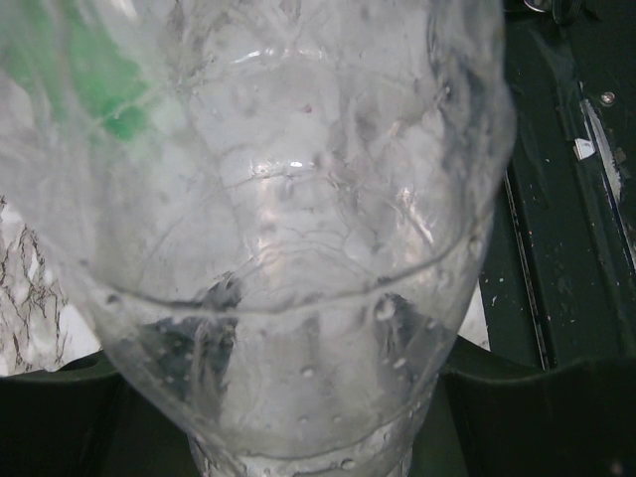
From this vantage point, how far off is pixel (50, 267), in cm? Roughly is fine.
Close to 26 cm.

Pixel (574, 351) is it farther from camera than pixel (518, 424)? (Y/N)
Y

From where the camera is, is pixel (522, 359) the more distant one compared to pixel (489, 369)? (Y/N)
Y

